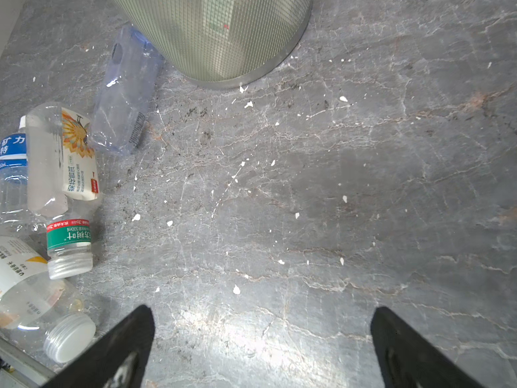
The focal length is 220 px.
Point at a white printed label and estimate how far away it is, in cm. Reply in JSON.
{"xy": [80, 188], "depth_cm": 28.0}
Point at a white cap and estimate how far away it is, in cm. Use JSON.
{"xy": [69, 338], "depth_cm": 23.1}
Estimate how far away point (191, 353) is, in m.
0.235
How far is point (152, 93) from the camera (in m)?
0.328
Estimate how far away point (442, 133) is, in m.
0.214
